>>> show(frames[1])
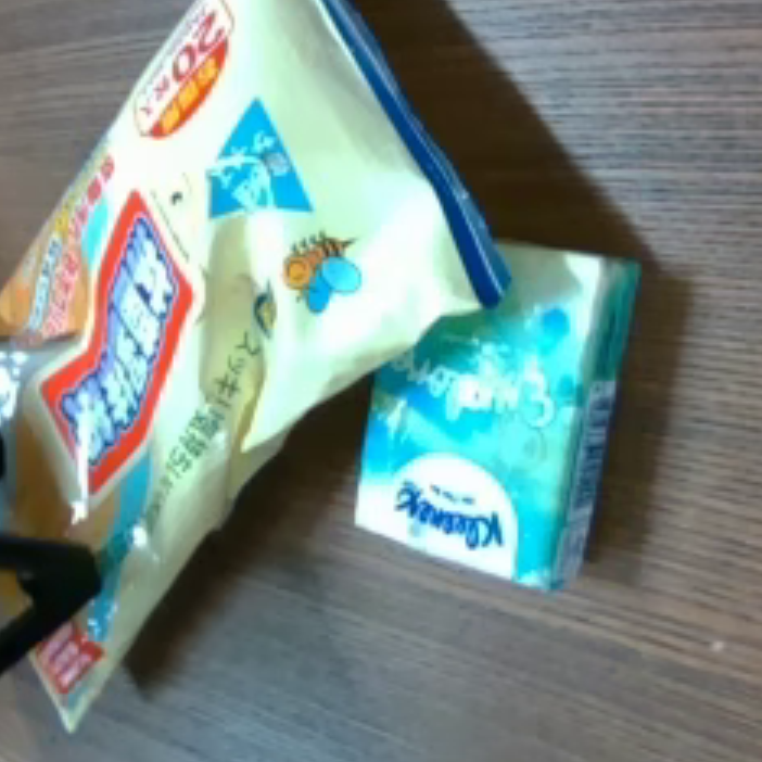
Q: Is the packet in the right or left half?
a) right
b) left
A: b
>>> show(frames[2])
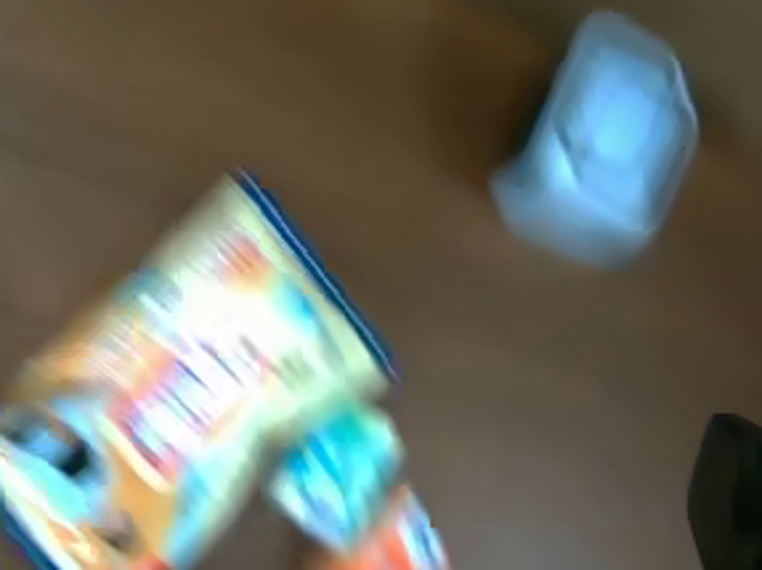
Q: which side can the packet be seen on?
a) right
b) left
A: b
